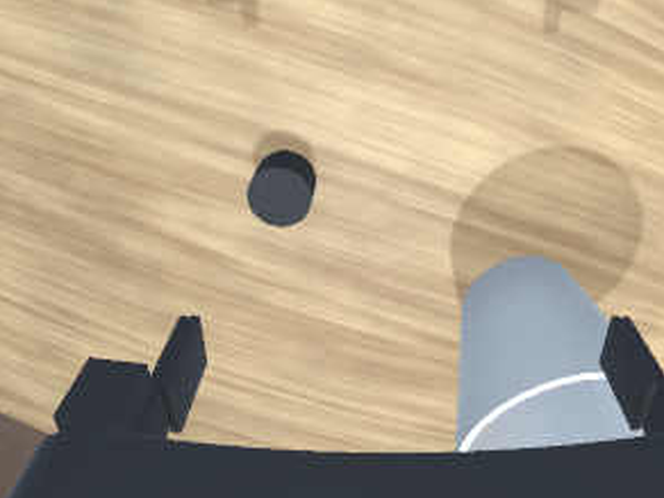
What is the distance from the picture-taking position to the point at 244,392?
12.49 inches

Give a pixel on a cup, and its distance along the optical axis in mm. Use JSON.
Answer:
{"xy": [533, 353], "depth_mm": 191}

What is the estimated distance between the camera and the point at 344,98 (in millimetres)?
229

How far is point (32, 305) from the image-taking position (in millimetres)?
301

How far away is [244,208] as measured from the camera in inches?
10.16

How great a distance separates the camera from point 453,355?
29.3 centimetres

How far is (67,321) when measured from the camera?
30.4 cm

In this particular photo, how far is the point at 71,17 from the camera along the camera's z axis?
0.714 ft

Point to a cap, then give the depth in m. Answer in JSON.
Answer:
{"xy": [283, 189], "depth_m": 0.230}
